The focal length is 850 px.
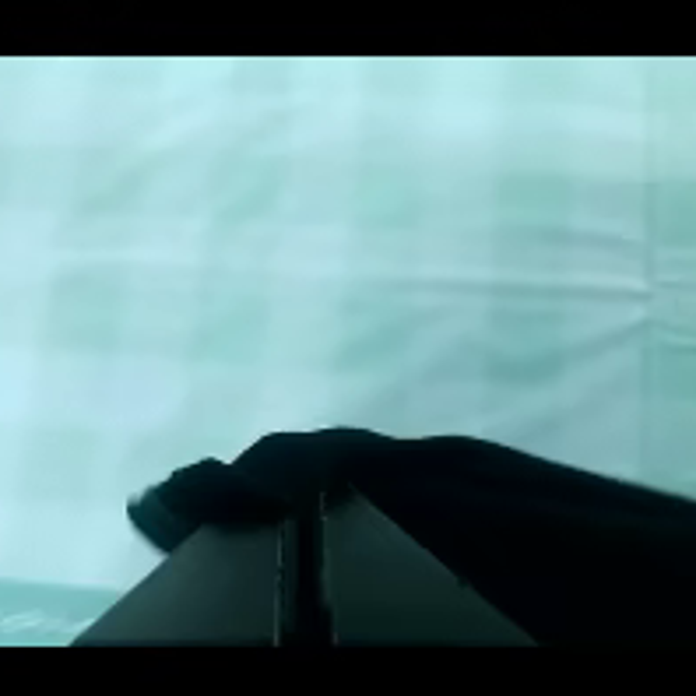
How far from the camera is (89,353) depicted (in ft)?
1.453

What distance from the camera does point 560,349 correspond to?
1.432ft

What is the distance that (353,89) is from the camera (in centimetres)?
46.9

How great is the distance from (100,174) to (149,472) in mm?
169

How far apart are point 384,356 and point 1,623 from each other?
236 millimetres

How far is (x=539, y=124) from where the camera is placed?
1.521 ft

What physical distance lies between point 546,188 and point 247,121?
16.7 centimetres

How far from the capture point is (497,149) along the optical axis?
18.34 inches

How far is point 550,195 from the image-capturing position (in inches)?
18.15

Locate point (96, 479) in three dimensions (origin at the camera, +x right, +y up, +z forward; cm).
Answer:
(-12.9, -6.8, 42.8)

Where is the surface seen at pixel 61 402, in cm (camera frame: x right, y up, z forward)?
(-15.0, -2.9, 43.7)

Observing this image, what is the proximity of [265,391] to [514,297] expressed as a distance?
0.139 meters

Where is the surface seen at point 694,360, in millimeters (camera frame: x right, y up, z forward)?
(174, -6, 432)

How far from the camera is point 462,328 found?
442mm

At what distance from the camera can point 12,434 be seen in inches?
17.10

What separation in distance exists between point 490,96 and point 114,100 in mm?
210

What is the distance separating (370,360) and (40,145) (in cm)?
22.3

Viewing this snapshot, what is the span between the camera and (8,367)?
0.443 m
